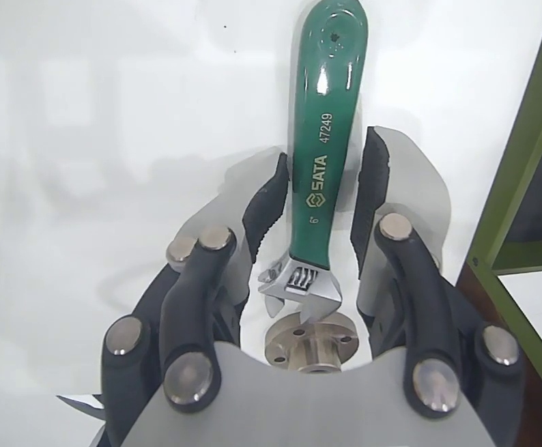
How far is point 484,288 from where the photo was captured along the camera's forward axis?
1.325ft

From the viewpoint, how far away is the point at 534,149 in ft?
0.921

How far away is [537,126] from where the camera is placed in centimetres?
26.9

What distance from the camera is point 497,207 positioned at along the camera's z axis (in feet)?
1.158

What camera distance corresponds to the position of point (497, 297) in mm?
369

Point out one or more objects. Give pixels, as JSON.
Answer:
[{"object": "round metal flange", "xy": [308, 344]}, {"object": "green wrench", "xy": [327, 80]}, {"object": "white table", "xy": [67, 12]}]
